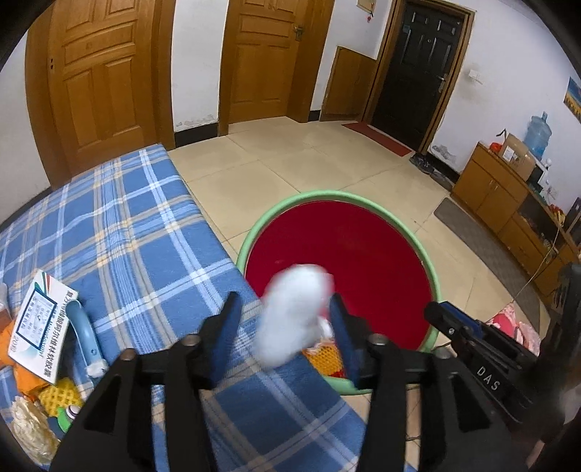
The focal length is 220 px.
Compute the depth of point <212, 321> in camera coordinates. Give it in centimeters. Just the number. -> 8.8
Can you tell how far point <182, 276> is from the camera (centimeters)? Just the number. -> 17.2
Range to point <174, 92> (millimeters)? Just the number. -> 1055
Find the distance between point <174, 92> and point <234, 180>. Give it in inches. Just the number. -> 29.5
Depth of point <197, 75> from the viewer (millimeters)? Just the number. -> 1063
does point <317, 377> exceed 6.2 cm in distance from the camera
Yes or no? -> yes
